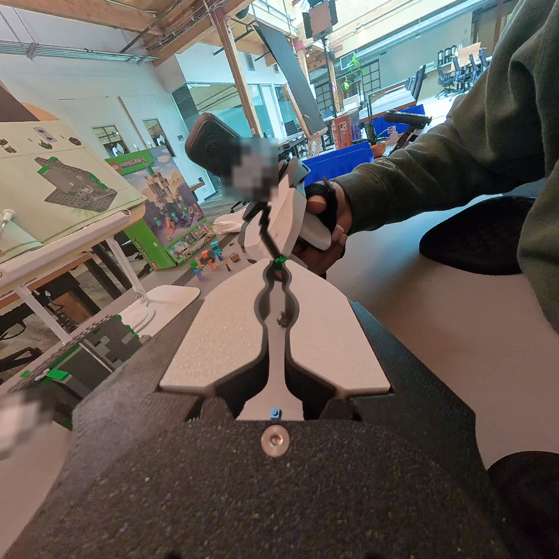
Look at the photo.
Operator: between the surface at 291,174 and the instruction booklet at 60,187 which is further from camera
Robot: The instruction booklet at 60,187.
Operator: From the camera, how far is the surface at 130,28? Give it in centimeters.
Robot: Approx. 411.9 cm.
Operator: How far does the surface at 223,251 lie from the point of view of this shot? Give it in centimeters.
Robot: Approx. 59.7 cm.
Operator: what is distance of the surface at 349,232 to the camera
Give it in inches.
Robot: Approx. 11.5 in.
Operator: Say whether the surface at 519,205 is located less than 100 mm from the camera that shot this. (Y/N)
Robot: N.
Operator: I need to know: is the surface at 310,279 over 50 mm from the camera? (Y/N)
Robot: Y.
